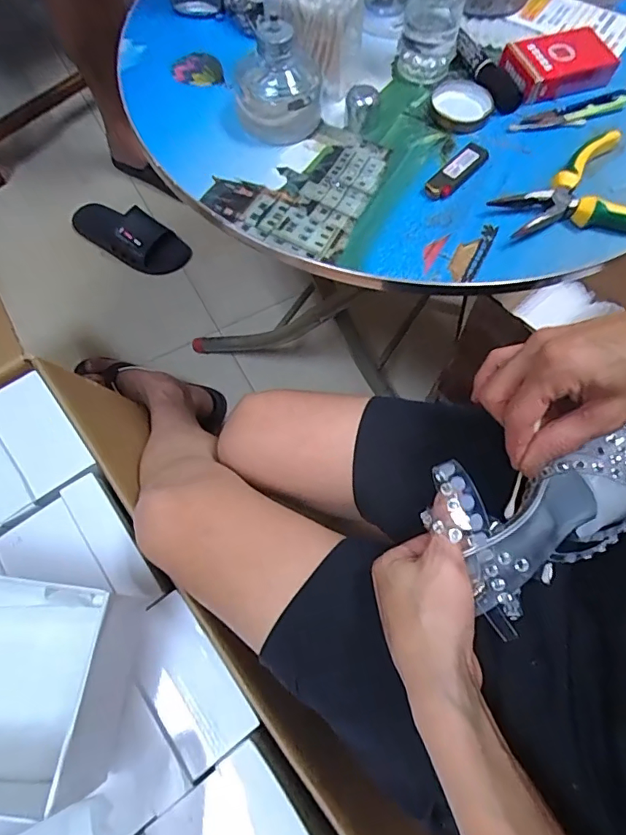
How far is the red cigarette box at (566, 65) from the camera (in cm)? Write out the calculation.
Opposite edges: (509, 76), (612, 51)
Actual size parallel to the image plane ≈ 9.6 cm
Size in pixels = sqrt((612 - 509)^2 + (76 - 51)^2) = 106 px
Focal length ≈ 500 px
Depth = focal length * actual size / size in pixels = 500 * 9.6 / 106 = 45.3 cm
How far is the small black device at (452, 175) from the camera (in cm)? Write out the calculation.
Opposite edges: (429, 197), (482, 147)
Actual size parallel to the image plane ≈ 6.1 cm
Size in pixels = sqrt((482 - 429)^2 + (197 - 147)^2) = 73 px
Depth = focal length * actual size / size in pixels = 500 * 6.1 / 73 = 41.8 cm
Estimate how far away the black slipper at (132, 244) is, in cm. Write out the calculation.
Opposite edges: (82, 206), (182, 268)
Actual size parallel to the image plane ≈ 22.7 cm
Size in pixels = sqrt((182 - 82)^2 + (268 - 206)^2) = 118 px
Depth = focal length * actual size / size in pixels = 500 * 22.7 / 118 = 96.2 cm
